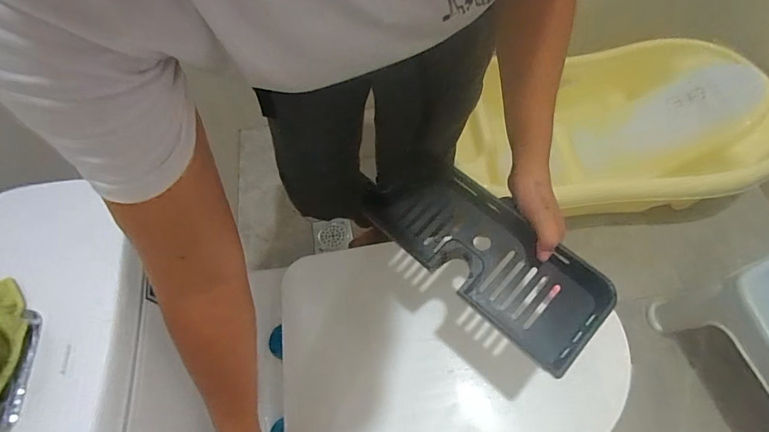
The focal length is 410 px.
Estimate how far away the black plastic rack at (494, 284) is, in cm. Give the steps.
Edge pixels: (376, 187), (577, 358)
Actual size ≈ 30.1 cm
Size in pixels = √((577 - 376)² + (358 - 187)²) = 264 px
Distance from the camera = focal length · actual size / size in pixels = 410 · 30.1 / 264 = 46.7 cm
